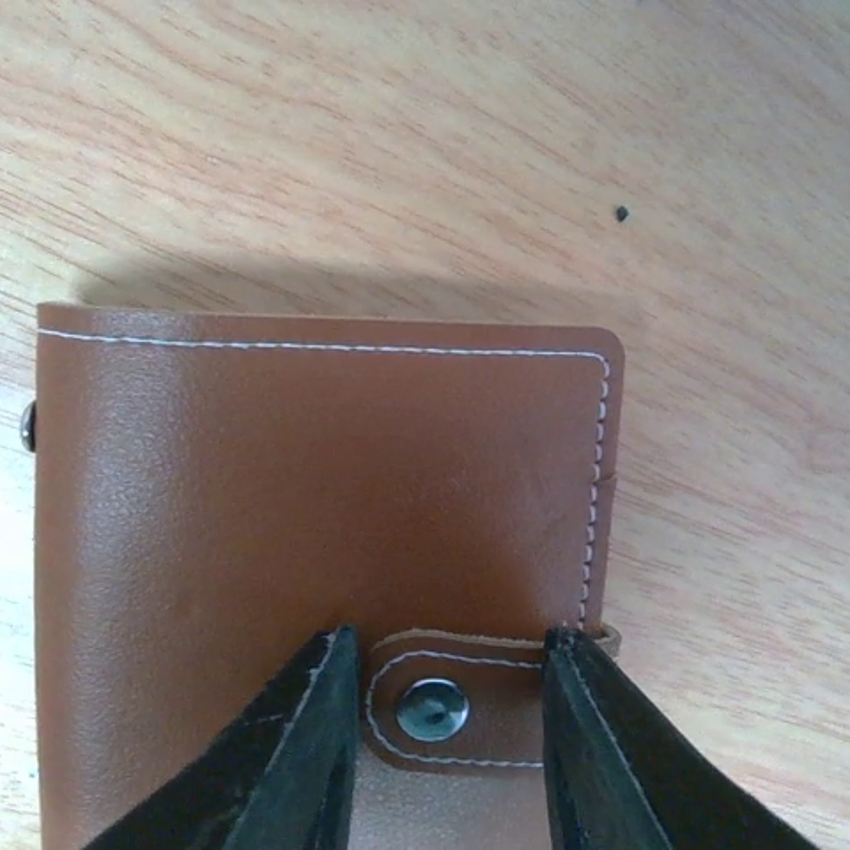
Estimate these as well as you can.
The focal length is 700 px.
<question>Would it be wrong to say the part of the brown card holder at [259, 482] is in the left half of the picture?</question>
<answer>No</answer>
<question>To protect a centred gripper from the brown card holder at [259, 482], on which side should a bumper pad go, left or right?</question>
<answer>Left</answer>
